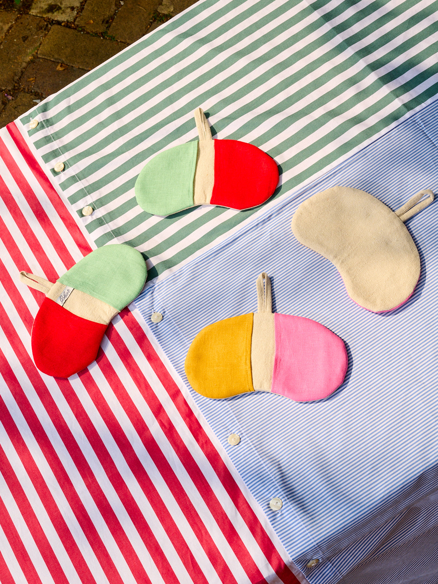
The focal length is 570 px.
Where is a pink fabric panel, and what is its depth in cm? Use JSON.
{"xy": [307, 359], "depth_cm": 68.6}
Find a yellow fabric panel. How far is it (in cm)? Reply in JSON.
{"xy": [222, 358], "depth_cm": 69.6}
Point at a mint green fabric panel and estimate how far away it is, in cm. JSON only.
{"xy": [109, 275], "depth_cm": 73.4}
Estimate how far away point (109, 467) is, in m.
0.71
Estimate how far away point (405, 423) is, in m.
0.68
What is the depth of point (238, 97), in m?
0.79
